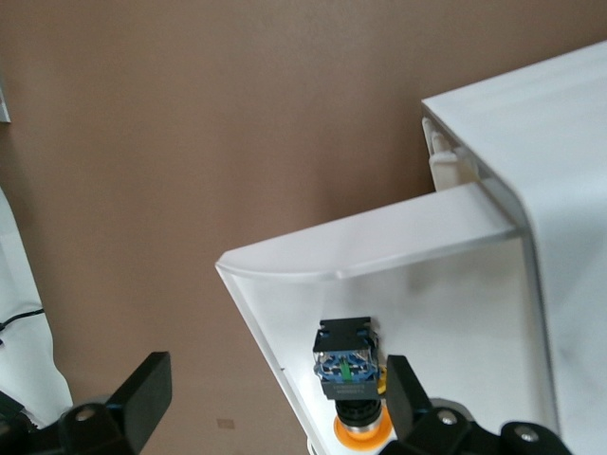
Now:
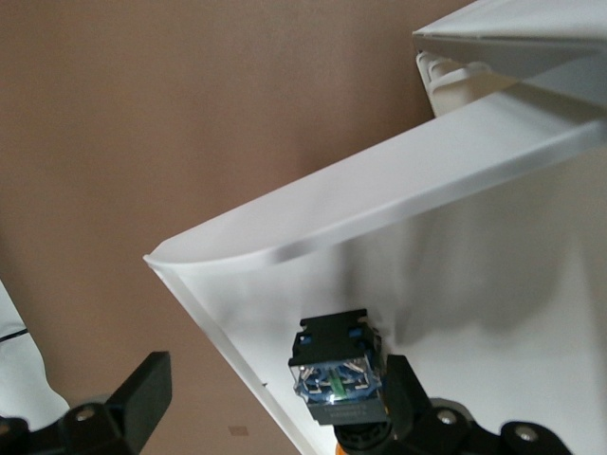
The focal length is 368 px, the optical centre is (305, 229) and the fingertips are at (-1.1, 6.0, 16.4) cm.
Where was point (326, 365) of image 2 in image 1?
[339, 353]
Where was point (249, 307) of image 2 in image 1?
[281, 308]
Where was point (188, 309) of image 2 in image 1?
[238, 306]
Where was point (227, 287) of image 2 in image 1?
[268, 292]
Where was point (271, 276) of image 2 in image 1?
[303, 287]
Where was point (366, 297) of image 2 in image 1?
[371, 308]
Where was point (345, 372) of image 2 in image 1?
[353, 359]
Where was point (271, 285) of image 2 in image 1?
[301, 293]
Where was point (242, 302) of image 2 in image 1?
[276, 304]
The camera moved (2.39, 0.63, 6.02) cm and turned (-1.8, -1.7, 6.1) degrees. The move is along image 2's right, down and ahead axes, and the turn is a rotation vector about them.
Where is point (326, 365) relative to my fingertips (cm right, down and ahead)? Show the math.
Same point in image 1: (339, 353)
Lens distortion: small
Without the rotation = (339, 353) rotated by (1.8, 1.7, -6.1) degrees = (362, 336)
Shift in x = 362 - 326 = 36 px
Pixels from centre = 362 - 305 = 57 px
Depth = (focal length · move right - pixels from centre · move ahead) / shift = (368 · 2.39 - 57 · 6.02) / 36 = (879.52 - 343.14) / 36 = 536.38 / 36 = 14.9 cm
Right of the camera = (x - centre x) · depth / focal length = (326 - 305) · 14.9 / 368 = 0.9 cm
Down from the camera = (y - centre y) · depth / focal length = (365 - 229) · 14.9 / 368 = 5.5 cm
From the fingertips = (right, down, depth) - fingertips = (0.9, 5.5, 14.9) - (-1.1, 6.0, 16.4) = (2.0, -0.5, -1.5) cm
Would the fingertips close on that exact spot? yes
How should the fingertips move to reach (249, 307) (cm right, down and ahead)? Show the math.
Same point in image 1: (281, 308)
Lens distortion: small
Without the rotation = (281, 308) rotated by (1.8, 1.7, -6.1) degrees = (300, 297)
Shift in x = 300 - 249 = 51 px
Pixels from centre = 300 - 305 = -5 px
Depth = (focal length · move right - pixels from centre · move ahead) / shift = (368 · 2.39 - (-5) · 6.02) / 51 = (879.52 - (-30.1)) / 51 = 909.62 / 51 = 17.8 cm
Right of the camera = (x - centre x) · depth / focal length = (249 - 305) · 17.8 / 368 = -2.7 cm
Down from the camera = (y - centre y) · depth / focal length = (307 - 229) · 17.8 / 368 = 3.8 cm
From the fingertips = (right, down, depth) - fingertips = (-2.7, 3.8, 17.8) - (-1.1, 6.0, 16.4) = (-1.6, -2.2, 1.4) cm
Would the fingertips close on that exact spot? no
